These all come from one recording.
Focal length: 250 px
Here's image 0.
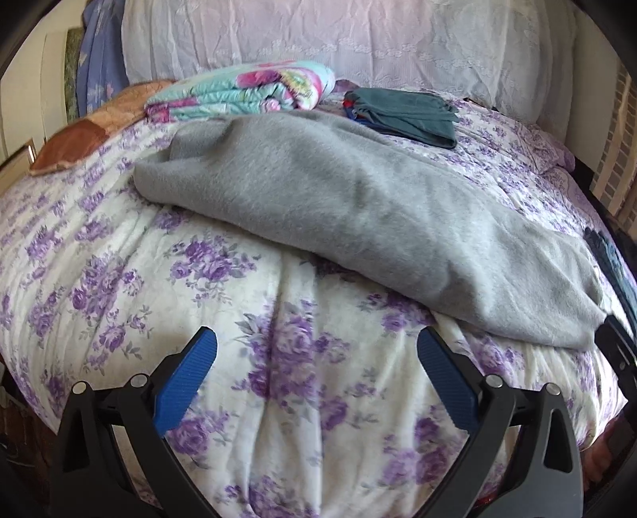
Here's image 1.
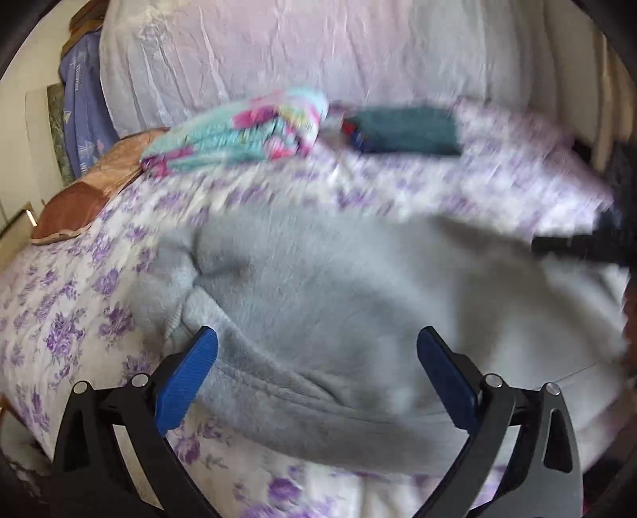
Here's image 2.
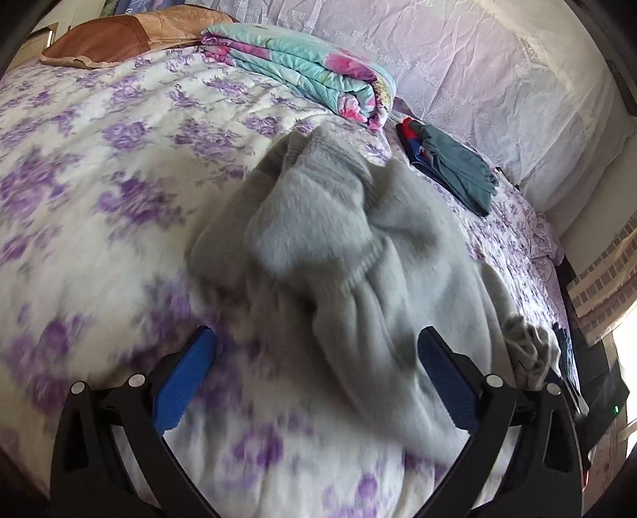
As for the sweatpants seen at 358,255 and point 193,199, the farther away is point 193,199.
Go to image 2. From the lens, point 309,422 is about 8.7cm away.
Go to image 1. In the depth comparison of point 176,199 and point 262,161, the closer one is point 176,199.
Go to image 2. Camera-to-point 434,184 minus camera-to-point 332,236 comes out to 36.2cm.
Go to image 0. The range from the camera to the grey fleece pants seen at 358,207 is 14.0cm.
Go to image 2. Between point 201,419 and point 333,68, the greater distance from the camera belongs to point 333,68.
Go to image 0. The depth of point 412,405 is 10.5cm.
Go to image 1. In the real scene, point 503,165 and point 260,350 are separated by 67.3cm, point to point.
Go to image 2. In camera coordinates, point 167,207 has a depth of 11.8cm.
